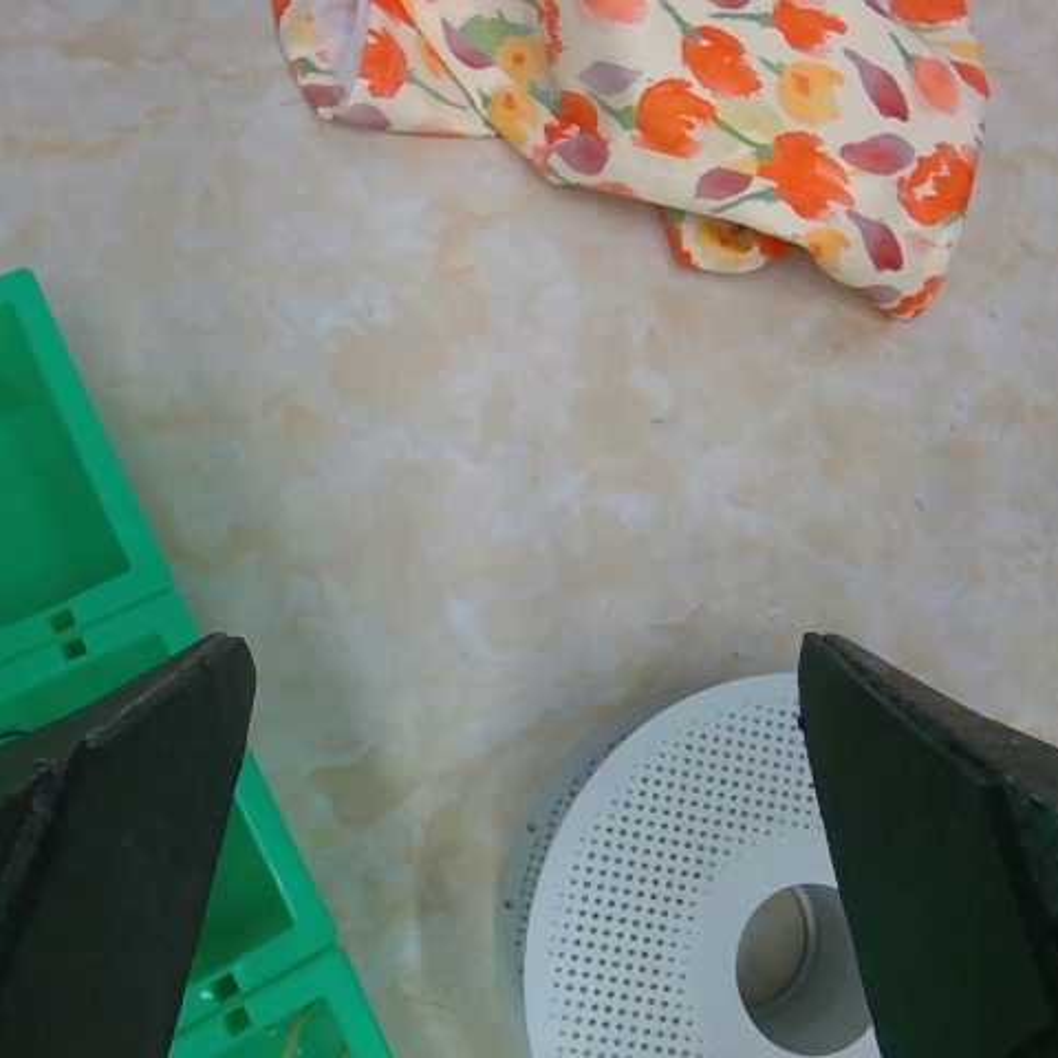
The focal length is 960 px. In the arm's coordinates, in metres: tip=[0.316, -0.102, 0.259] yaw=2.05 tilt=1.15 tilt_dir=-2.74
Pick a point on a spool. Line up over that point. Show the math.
Spool: pixel (675, 937)
Spot straight below the gripper: (421, 738)
Offset right in the picture ≈ 0.081 m
Offset up in the picture ≈ -0.067 m
Picture right, in the arm's axes = (cos(yaw), sin(yaw)) = (cos(2.05), sin(2.05)) = (-0.461, 0.887)
Picture up, in the arm's axes = (-sin(yaw), cos(yaw)) = (-0.887, -0.461)
Move = offset right * picture right + offset up * picture up = 0.081 * (-0.461, 0.887) + (-0.067) * (-0.887, -0.461) = (0.022, 0.103) m
Target = tip + move = (0.316, -0.102) + (0.022, 0.103) = (0.338, 0.001) m
Distance to move = sqrt(0.022^2 + 0.103^2) = 0.105 m
Lined up to begin with (within 0.02 m)? 0.105 >= 0.02, so no
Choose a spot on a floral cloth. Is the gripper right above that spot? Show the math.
Floral cloth: pixel (779, 115)
Spot straight below the gripper: (421, 738)
Offset right in the picture ≈ 0.136 m
Offset up in the picture ≈ 0.254 m
Picture right, in the arm's axes = (cos(yaw), sin(yaw)) = (cos(2.05), sin(2.05)) = (-0.461, 0.887)
Picture up, in the arm's axes = (-sin(yaw), cos(yaw)) = (-0.887, -0.461)
Move = offset right * picture right + offset up * picture up = 0.136 * (-0.461, 0.887) + 0.254 * (-0.887, -0.461) = (-0.288, 0.004) m
Target = tip + move = (0.316, -0.102) + (-0.288, 0.004) = (0.028, -0.098) m
Distance to move = sqrt((-0.288)^2 + 0.004^2) = 0.288 m
Lined up (within 0.02 m)? 0.288 >= 0.02, so no
